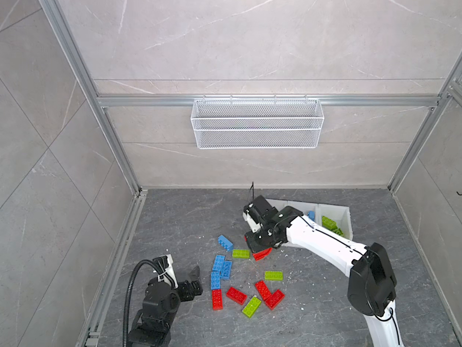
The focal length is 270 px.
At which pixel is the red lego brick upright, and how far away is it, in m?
(217, 296), 0.894 m
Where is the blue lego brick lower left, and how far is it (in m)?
(216, 275), 0.939 m
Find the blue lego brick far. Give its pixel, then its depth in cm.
(227, 244), 101.1 cm
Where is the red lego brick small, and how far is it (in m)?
(238, 296), 0.891 m
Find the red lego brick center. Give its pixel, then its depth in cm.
(261, 286), 91.1 cm
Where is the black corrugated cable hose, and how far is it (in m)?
(149, 261), 0.626 m
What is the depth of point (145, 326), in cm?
61.7
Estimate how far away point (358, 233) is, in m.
1.082
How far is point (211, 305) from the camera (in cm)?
88.4
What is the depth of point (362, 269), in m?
0.514
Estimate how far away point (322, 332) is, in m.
0.839
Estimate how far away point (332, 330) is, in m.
0.843
